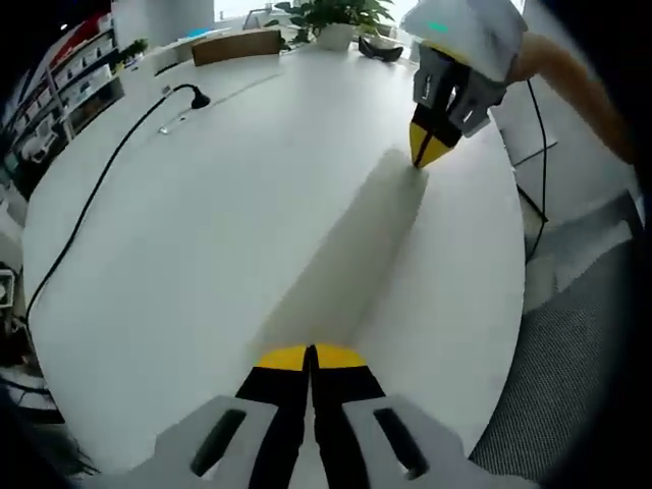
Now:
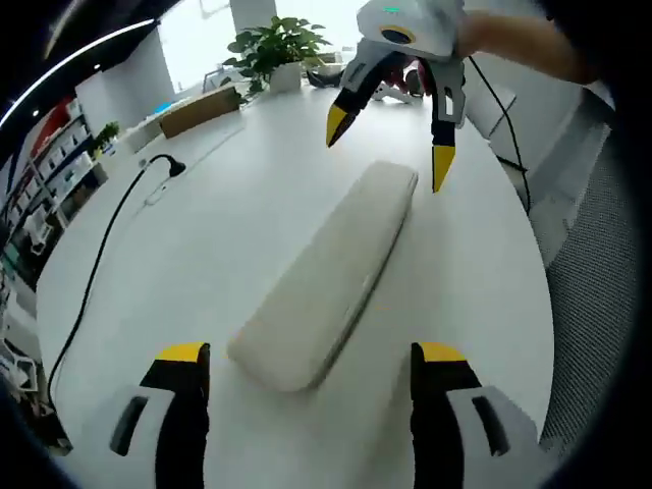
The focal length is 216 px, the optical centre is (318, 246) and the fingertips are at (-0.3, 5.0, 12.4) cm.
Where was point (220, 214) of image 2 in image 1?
[238, 164]
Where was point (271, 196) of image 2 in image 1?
[295, 158]
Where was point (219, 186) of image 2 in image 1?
[241, 133]
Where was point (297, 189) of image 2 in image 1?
[323, 159]
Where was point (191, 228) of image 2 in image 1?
[203, 172]
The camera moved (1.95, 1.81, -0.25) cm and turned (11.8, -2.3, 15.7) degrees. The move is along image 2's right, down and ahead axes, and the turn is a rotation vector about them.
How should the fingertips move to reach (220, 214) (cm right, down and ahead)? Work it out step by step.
In image 1: (238, 164)
Lens distortion: too large to triangulate
Depth by eye ≈ 24.1 cm
Right of the camera ≈ -11.9 cm
Down from the camera ≈ -3.9 cm
From the fingertips = (right, down, depth) − fingertips = (-11.9, -3.9, 24.1) − (-0.3, 5.0, 12.4) = (-11.6, -8.9, 11.7) cm
Is that point where the fingertips would close? no
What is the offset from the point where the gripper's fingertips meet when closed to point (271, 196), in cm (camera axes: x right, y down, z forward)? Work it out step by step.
In image 1: (295, 158)
Lens distortion: too large to triangulate
Depth by eye ≈ 25.0 cm
Right of the camera ≈ -5.7 cm
Down from the camera ≈ -6.1 cm
From the fingertips = (right, down, depth) − fingertips = (-5.7, -6.1, 25.0) − (-0.3, 5.0, 12.4) = (-5.4, -11.1, 12.6) cm
Is that point where the fingertips would close? no
